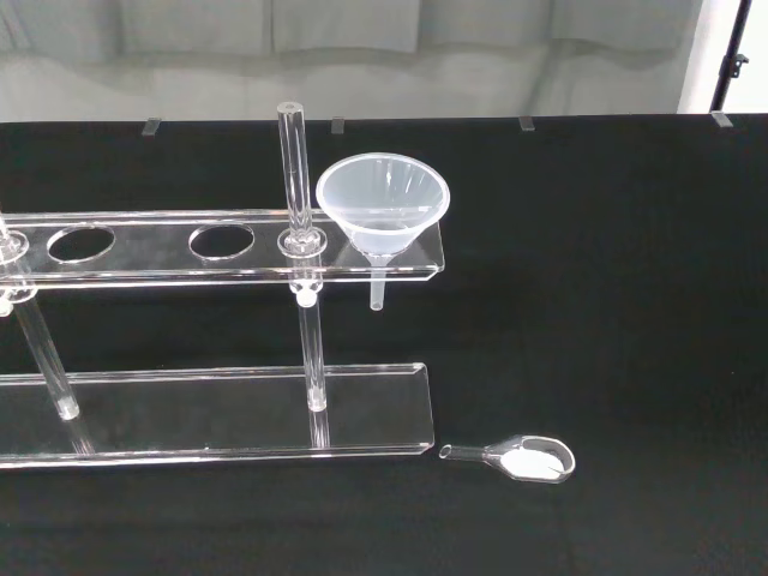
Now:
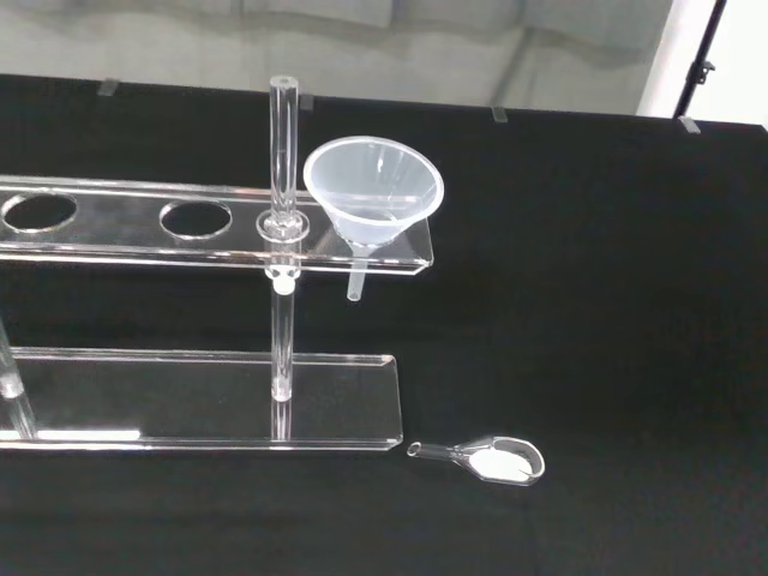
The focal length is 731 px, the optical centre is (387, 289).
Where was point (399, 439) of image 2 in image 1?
[431, 443]
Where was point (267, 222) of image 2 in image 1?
[287, 240]
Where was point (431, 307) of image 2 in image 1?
[461, 315]
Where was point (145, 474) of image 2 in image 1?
[192, 485]
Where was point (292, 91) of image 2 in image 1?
[297, 116]
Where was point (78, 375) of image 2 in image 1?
[129, 396]
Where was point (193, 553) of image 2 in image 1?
[238, 557]
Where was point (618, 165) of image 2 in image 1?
[648, 164]
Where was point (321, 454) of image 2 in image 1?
[356, 459]
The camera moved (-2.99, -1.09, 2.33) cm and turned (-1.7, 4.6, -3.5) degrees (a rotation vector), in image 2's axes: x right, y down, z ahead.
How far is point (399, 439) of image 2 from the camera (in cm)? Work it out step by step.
In image 1: (431, 443)
Lens distortion: small
Corrected for the turn = (431, 443) rotated by (1.7, -4.6, 3.5) degrees = (363, 421)
Shift in x = 363 - 399 = -36 px
Pixels from centre = 363 - 387 = -24 px
Depth = (focal length * move right - pixels from centre * move ahead) / shift = (731 * (-2.99) - (-24) * 2.33) / (-36) = (-2185.69 - (-55.92)) / (-36) = -2129.77 / (-36) = 59.2 cm
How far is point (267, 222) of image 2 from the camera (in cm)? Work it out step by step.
In image 1: (287, 240)
Lens distortion: small
Corrected for the turn = (287, 240) rotated by (1.7, -4.6, 3.5) degrees = (230, 209)
Shift in x = 230 - 267 = -37 px
Pixels from centre = 230 - 387 = -157 px
Depth = (focal length * move right - pixels from centre * move ahead) / shift = (731 * (-2.99) - (-157) * 2.33) / (-37) = (-2185.69 - (-365.81)) / (-37) = -1819.88 / (-37) = 49.2 cm
